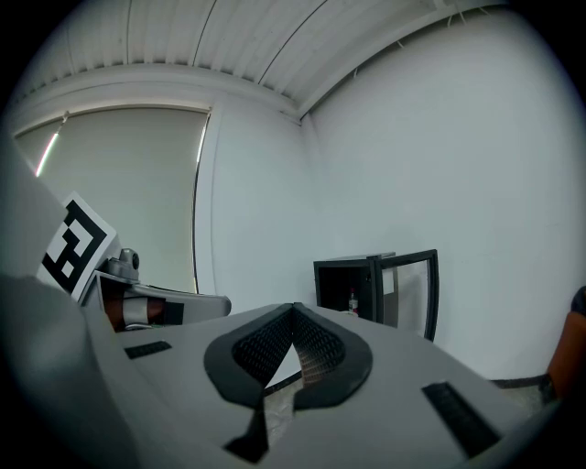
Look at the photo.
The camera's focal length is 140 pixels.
The spot at 378,201 and the fridge at pixel 352,282 are 60.2 cm apart.
The spot at 257,208 and the spot at 396,224 are 95.1 cm apart.
The spot at 325,147 and the spot at 174,215 are 140.2 cm apart.
The spot at 249,155 and the spot at 393,133 are 109.2 cm apart.
As far as I can tell, the spot at 393,133 is 73.2 cm from the camera.
Seen from the camera, the spot at 325,147 lies further off than the spot at 257,208 by about 27.7 cm.
